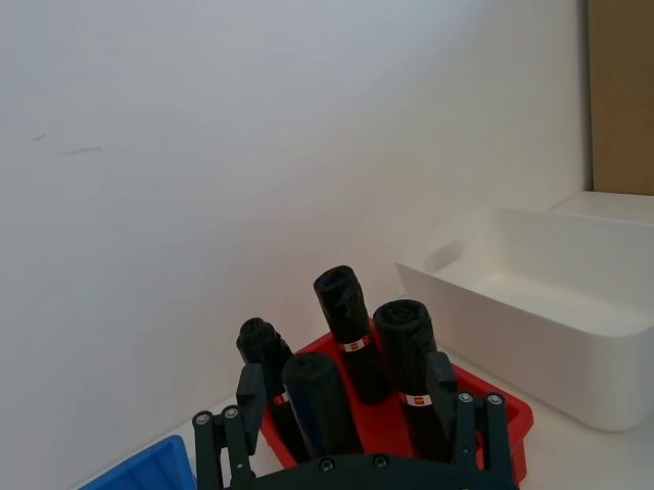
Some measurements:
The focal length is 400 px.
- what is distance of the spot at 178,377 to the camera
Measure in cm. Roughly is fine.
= 50
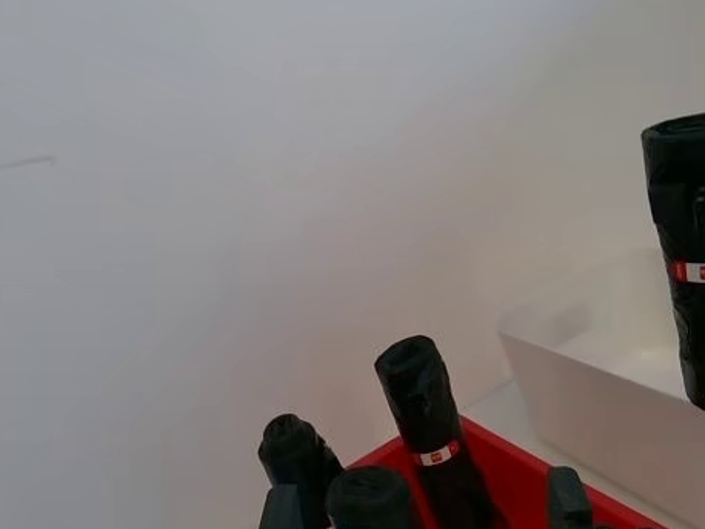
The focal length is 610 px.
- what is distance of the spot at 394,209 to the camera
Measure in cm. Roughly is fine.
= 55
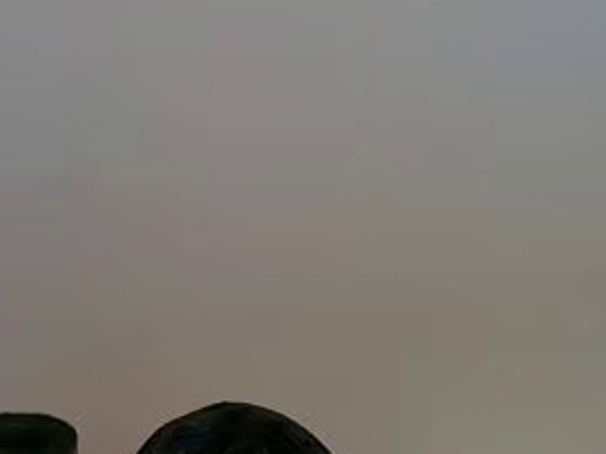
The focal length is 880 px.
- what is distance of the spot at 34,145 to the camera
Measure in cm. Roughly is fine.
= 45
